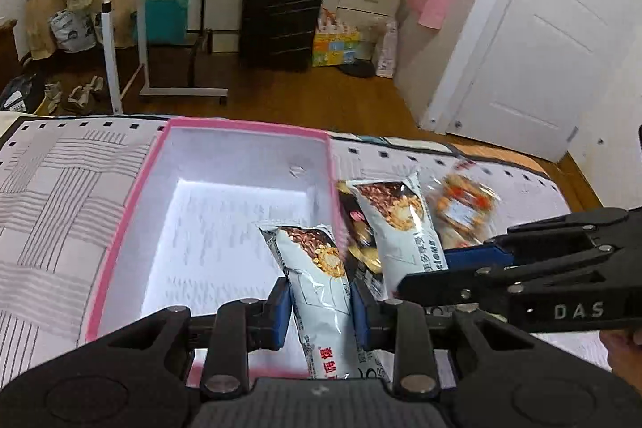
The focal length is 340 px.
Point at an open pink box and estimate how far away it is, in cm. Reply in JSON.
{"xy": [135, 206], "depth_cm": 29.4}
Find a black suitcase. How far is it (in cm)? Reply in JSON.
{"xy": [282, 18], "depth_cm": 131.2}
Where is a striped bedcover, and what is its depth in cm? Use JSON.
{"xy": [36, 218], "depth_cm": 34.2}
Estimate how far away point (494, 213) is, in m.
0.515
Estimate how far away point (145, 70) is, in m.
1.093
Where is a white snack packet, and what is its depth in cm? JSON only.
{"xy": [318, 277], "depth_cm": 14.5}
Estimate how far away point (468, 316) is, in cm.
9.1
